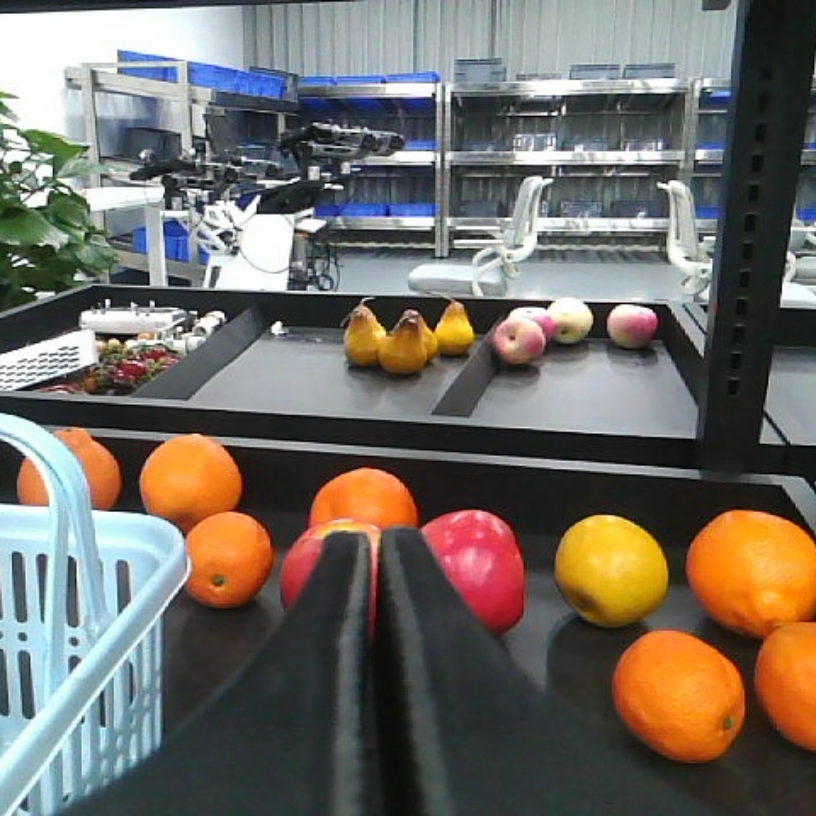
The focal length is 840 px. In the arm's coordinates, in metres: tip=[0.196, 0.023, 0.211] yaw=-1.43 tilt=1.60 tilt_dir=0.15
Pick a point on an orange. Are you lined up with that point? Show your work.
Orange: at (680, 697)
Where the gripper would land, going straight down: below the picture
Gap right in the picture: about 0.186 m
Gap up in the picture: about 0.291 m
Picture right, in the arm's axes = (cos(yaw), sin(yaw)) = (cos(-1.43), sin(-1.43)) = (0.140, -0.990)
Picture up, in the arm's axes = (-sin(yaw), cos(yaw)) = (0.990, 0.140)
Move = gap right * picture right + gap up * picture up = 0.186 * (0.140, -0.990) + 0.291 * (0.990, 0.140) = (0.314, -0.143) m
New position = tip + move = (0.196, 0.023) + (0.314, -0.143) = (0.510, -0.120) m
Distance to move = sqrt(0.314^2 + (-0.143)^2) = 0.345 m
Lined up (within 0.02 m)? 0.345 >= 0.02, so no
